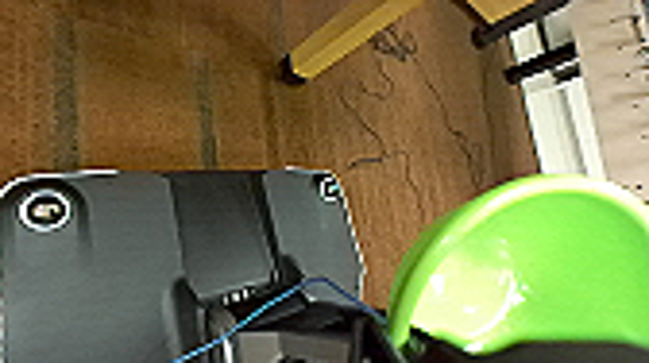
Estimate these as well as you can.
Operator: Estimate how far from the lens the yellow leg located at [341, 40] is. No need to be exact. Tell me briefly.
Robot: The z-distance from the camera to the yellow leg located at [341, 40] is 102 cm.
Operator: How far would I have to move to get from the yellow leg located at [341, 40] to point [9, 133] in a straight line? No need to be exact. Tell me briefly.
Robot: The straight-line distance between the yellow leg located at [341, 40] and point [9, 133] is 81 cm.
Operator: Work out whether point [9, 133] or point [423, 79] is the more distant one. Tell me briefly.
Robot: When point [9, 133] and point [423, 79] are compared by camera distance, the farther is point [423, 79].
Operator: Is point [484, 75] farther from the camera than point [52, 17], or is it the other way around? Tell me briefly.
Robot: Measured from the camera, the farther of point [484, 75] and point [52, 17] is point [484, 75].
